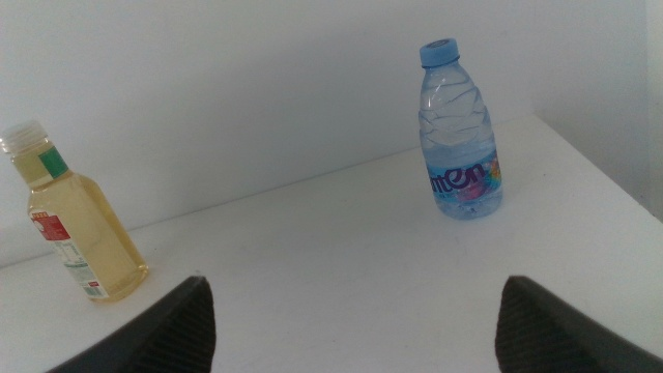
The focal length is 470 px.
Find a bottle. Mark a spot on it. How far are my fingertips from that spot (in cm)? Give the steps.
Where the fingertips would meet: pixel (357, 310), depth ≈ 11.9 cm
Bottle: pixel (69, 211), depth ≈ 47.3 cm
Forward = object depth - fingertip depth = 47.3 - 11.9 = 35.4 cm
Right of the fingertips ≈ -26.9 cm
Down from the fingertips ≈ -0.5 cm
Distance = sqrt(forward^2 + right^2 + down^2) = sqrt(35.4^2 + (-26.9)^2 + (-0.5)^2) = 44.5 cm
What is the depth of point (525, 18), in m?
0.546
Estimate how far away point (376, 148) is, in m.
0.635
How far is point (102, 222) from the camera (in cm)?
50.0
